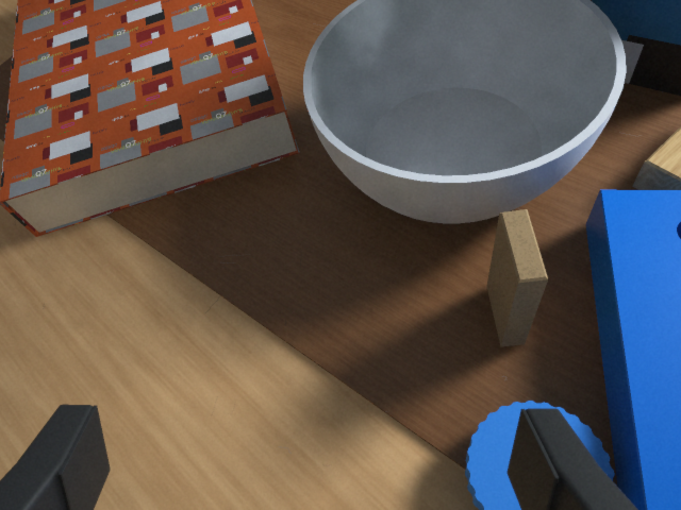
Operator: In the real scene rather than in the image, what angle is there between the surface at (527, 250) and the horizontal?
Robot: 0°
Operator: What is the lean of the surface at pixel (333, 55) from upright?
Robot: 9°
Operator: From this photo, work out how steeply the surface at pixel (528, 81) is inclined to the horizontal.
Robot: 61°
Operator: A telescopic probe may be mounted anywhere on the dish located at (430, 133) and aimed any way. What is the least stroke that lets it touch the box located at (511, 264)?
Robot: 16 mm
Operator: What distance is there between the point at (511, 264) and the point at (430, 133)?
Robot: 135 mm
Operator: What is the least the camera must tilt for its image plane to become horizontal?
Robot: 32°
